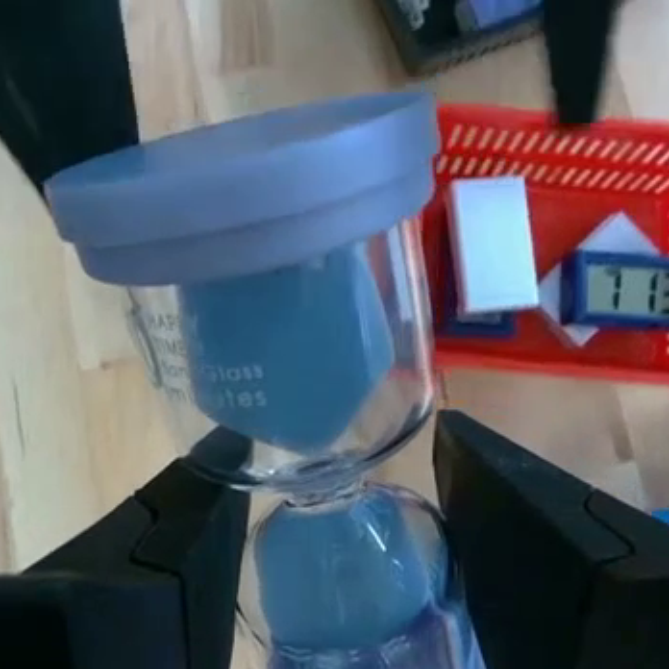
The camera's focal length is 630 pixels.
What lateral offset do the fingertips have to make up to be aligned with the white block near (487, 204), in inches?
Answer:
Estimate: 3.1 in right.
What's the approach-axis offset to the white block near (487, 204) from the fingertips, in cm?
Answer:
Estimated 19.6 cm.
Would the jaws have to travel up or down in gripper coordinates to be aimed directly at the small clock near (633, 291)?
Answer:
You'd move down.
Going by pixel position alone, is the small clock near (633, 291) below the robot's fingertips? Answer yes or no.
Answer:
No.
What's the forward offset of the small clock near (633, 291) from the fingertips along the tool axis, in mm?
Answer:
Around 182 mm forward.
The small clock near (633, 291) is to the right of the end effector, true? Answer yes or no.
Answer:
Yes.
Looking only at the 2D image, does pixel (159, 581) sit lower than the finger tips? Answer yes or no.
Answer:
Yes.
